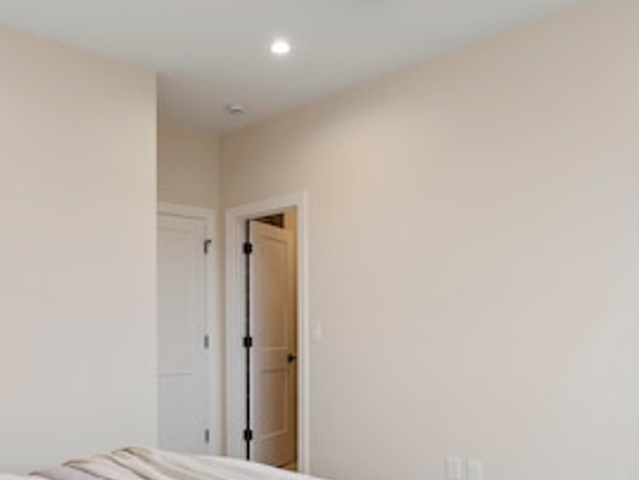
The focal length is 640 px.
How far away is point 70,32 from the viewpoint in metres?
3.42

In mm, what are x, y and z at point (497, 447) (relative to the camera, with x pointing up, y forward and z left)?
(-1111, 3336, -927)

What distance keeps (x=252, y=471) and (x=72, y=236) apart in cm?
195

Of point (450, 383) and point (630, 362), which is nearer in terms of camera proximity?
point (630, 362)

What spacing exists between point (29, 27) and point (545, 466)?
11.2 feet

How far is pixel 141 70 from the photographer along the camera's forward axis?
387cm

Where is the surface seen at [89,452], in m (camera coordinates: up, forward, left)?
(-1.18, 3.31, 1.27)

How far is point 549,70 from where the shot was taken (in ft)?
11.3

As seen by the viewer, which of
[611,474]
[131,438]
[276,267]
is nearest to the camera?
[611,474]

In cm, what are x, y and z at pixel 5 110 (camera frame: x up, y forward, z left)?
(64, 328, 161)

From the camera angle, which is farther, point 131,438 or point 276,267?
point 276,267

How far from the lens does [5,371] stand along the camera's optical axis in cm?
306

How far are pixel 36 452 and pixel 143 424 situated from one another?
2.10 ft

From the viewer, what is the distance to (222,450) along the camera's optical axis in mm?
4851

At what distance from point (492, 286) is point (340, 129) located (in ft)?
4.93

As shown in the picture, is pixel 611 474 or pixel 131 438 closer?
pixel 611 474

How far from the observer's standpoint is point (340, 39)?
3.61 meters

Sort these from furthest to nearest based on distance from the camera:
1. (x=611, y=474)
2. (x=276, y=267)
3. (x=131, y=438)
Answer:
(x=276, y=267) → (x=131, y=438) → (x=611, y=474)

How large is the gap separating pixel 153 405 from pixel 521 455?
205cm

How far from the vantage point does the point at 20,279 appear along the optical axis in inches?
126

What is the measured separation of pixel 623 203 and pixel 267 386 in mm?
3067

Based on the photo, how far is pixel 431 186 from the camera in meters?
3.83

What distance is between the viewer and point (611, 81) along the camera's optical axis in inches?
127
